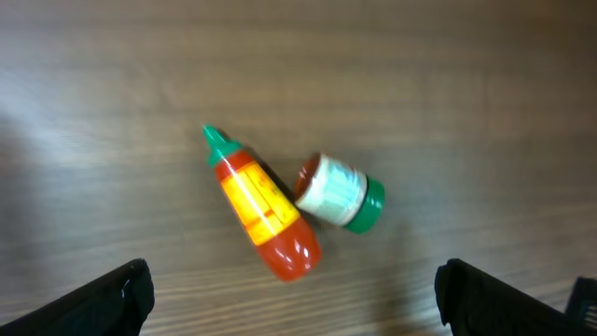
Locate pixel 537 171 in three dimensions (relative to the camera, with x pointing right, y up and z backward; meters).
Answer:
(0.369, -0.004, -0.463)

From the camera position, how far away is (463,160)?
429 millimetres

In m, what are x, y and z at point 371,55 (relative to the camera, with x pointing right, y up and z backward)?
(0.097, 0.151, -0.403)

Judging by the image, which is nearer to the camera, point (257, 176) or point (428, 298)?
point (257, 176)

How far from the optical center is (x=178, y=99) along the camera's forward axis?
33.9 centimetres

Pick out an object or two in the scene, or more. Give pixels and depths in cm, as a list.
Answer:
- sauce bottle (260, 205): 29.9 cm
- green-capped jar (341, 193): 30.7 cm

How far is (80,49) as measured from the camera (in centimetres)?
31.7

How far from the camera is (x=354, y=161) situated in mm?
386

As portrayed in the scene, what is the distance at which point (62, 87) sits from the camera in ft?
1.02

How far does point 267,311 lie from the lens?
0.35m

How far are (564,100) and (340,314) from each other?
494mm

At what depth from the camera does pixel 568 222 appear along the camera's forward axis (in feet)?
1.55

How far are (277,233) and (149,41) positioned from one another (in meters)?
0.25

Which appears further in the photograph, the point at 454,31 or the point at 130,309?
the point at 454,31

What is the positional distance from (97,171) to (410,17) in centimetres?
44.0

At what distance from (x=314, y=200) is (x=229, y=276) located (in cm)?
13.5

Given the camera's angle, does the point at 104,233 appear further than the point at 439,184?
No

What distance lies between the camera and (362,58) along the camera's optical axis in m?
0.40
